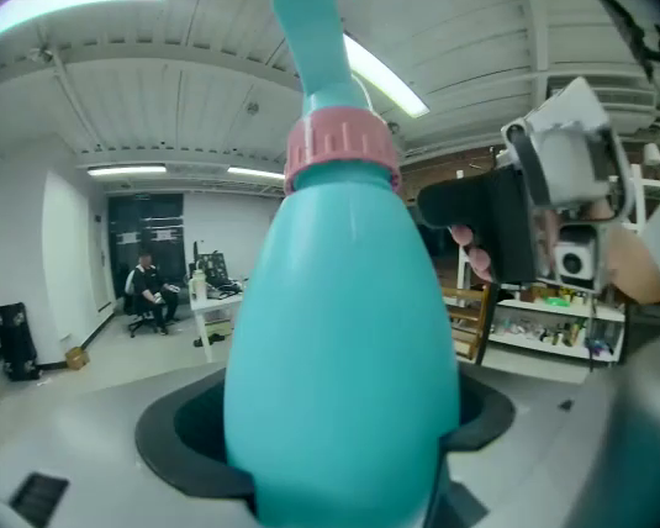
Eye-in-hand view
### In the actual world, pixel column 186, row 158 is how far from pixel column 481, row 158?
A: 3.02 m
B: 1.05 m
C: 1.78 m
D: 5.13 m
D: 5.13 m

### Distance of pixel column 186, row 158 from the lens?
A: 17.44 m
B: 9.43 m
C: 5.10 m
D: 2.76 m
D: 2.76 m

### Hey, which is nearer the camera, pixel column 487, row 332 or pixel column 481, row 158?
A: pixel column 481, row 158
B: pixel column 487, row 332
B: pixel column 487, row 332

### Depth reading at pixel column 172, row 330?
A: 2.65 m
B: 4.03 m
A: 2.65 m

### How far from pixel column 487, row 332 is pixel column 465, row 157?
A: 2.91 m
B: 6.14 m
A: 2.91 m

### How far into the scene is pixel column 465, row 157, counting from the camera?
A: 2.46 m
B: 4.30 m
A: 2.46 m

